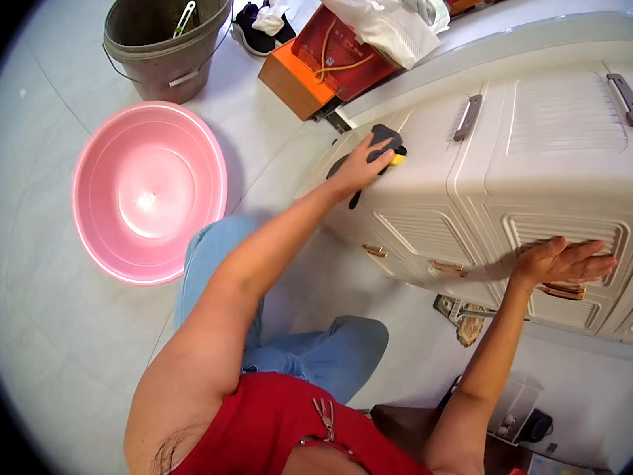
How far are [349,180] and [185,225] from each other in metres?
0.527

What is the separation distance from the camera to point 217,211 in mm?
575

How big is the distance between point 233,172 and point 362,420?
739mm

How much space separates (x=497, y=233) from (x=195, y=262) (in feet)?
1.702

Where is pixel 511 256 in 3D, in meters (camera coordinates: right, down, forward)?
(0.308, 0.035, 0.294)

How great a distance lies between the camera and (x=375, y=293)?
1015 mm

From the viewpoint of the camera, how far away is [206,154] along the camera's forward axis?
56.0 centimetres

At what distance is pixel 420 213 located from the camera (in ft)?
1.231

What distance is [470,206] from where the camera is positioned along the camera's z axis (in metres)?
0.267

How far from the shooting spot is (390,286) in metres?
1.046

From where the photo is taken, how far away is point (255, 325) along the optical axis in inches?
18.59

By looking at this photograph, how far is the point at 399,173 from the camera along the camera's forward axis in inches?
15.36

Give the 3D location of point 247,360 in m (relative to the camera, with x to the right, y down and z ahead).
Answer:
(-0.132, 0.229, 0.400)

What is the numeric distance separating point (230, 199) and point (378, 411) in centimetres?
126.8

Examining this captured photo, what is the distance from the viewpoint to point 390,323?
1.165 metres

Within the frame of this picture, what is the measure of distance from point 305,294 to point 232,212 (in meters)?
0.394

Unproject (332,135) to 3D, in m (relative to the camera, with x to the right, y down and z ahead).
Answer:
(0.053, -0.374, 0.839)

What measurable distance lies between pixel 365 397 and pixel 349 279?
0.809 meters
